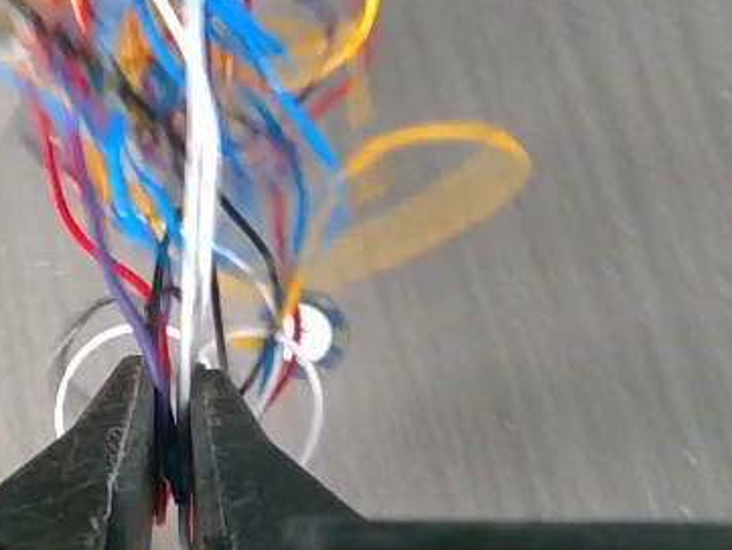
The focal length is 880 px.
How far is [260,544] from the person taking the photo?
0.076 m

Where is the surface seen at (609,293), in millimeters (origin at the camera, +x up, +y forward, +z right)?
(-8, 403, 101)

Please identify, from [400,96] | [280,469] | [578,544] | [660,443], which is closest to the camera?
[578,544]

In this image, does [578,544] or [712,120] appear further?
[712,120]

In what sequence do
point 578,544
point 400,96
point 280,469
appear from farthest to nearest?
1. point 400,96
2. point 280,469
3. point 578,544

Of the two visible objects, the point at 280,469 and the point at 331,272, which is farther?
the point at 331,272

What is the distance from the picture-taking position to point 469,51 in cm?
42.1

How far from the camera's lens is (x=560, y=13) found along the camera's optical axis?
16.60 inches

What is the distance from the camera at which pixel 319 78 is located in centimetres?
42.2

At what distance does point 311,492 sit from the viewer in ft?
0.303

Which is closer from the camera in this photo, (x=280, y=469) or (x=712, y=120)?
(x=280, y=469)

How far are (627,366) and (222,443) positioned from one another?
1.049ft

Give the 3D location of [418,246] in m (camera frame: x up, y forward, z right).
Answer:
(0.013, 0.409, 0.021)

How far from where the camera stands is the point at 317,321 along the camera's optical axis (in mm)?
403

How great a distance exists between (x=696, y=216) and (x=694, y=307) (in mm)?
39

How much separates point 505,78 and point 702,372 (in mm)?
152

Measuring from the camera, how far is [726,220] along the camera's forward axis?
40.6cm

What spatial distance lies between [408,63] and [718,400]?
197 millimetres

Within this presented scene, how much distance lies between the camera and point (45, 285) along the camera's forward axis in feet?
1.355

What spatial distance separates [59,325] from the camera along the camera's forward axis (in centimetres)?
41.0

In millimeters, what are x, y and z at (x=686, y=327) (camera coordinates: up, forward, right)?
(-22, 400, 131)

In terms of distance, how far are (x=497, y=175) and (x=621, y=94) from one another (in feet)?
0.208

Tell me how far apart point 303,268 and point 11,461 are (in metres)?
0.170
